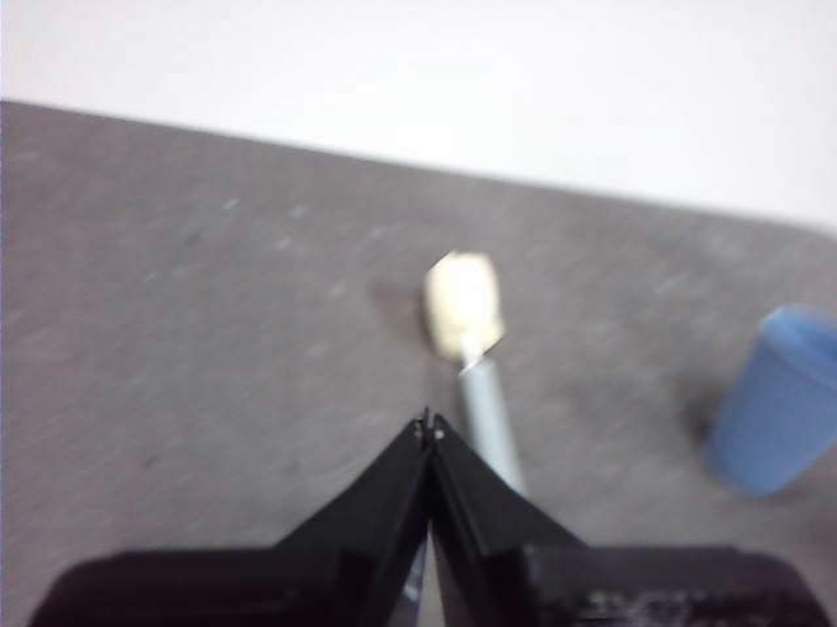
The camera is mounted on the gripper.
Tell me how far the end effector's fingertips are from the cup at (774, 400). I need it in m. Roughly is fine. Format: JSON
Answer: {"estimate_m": 0.34}
